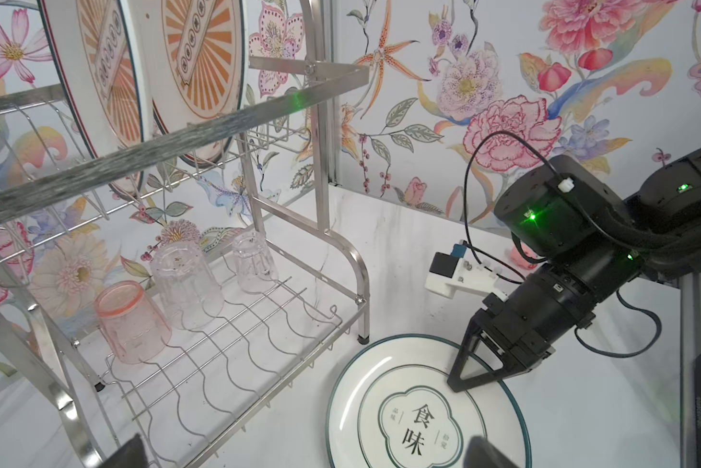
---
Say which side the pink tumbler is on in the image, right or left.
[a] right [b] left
[b]
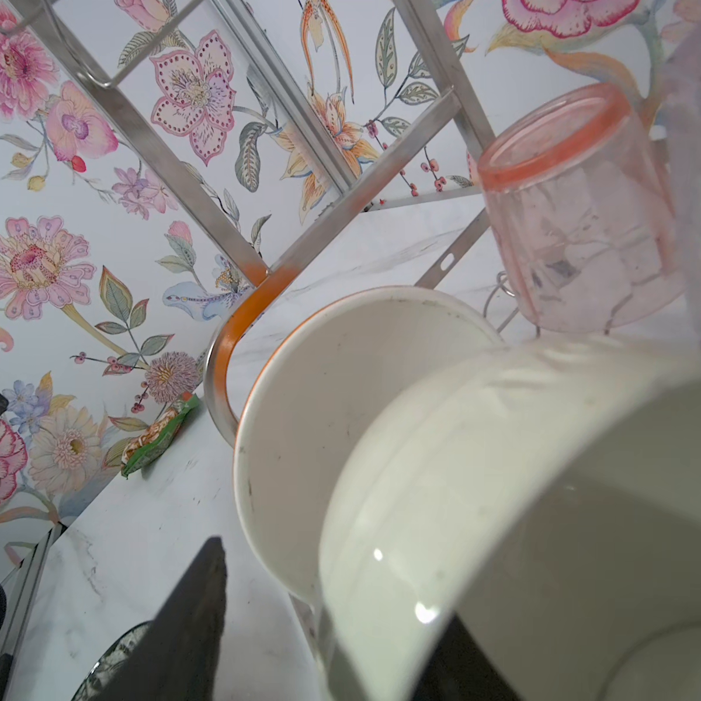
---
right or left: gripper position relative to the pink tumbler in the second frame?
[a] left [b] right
[a]
